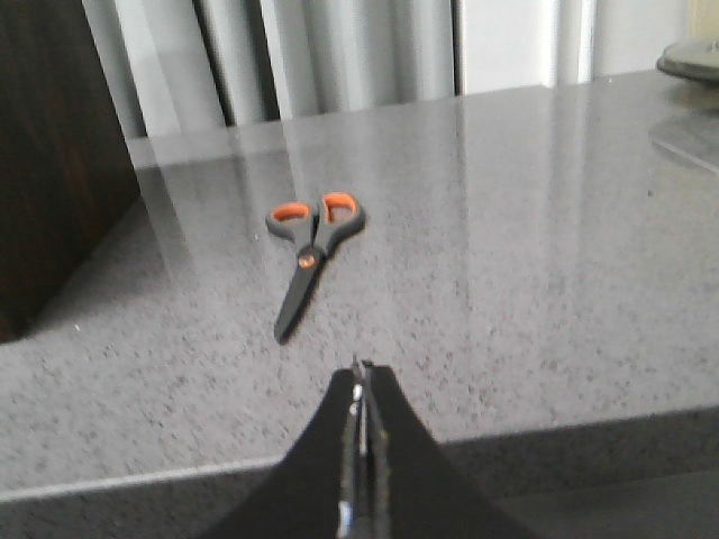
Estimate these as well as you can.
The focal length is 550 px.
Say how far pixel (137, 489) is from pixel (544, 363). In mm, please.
192 millimetres
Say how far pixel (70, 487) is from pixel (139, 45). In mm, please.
675 millimetres
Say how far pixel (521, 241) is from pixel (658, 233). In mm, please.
88 millimetres
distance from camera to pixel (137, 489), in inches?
That's 9.2 inches.
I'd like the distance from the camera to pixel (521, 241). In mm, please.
382 millimetres, roughly.
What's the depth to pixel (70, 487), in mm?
234 millimetres from the camera.
